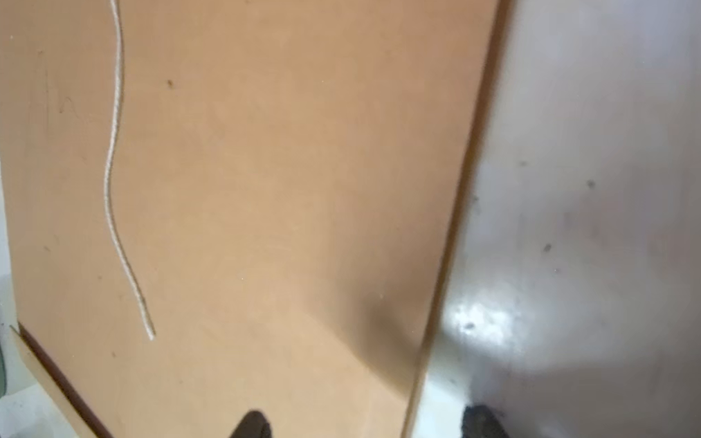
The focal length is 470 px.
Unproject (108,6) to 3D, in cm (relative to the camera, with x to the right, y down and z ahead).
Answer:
(-7.9, -6.5, 14.8)

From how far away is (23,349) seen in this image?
0.930ft

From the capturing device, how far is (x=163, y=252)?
0.527 feet

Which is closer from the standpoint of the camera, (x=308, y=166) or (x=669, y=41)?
(x=669, y=41)

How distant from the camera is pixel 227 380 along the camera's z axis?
0.153 meters

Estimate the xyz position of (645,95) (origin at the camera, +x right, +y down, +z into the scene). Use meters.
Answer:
(0.044, -0.017, 0.066)

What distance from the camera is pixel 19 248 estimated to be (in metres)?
0.255

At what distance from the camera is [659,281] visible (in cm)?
7.2

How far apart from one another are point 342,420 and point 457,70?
3.40 inches

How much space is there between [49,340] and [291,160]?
0.214m

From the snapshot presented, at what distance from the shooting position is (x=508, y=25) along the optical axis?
0.248 feet

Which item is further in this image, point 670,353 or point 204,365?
point 204,365

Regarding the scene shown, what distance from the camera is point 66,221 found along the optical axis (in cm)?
20.8

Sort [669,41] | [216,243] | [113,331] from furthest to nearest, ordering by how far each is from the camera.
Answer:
[113,331], [216,243], [669,41]

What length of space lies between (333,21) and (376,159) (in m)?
0.029

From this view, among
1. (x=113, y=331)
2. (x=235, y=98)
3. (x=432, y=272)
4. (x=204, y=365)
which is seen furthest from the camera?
(x=113, y=331)

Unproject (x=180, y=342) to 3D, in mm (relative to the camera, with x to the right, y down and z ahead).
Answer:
(-58, 38, 167)

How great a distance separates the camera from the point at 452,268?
0.094 m

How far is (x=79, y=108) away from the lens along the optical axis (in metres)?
0.176

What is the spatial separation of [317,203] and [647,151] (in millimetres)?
68

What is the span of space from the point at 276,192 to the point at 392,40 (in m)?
0.048

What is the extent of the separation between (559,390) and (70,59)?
0.614 feet

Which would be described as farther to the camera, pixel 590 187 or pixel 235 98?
pixel 235 98
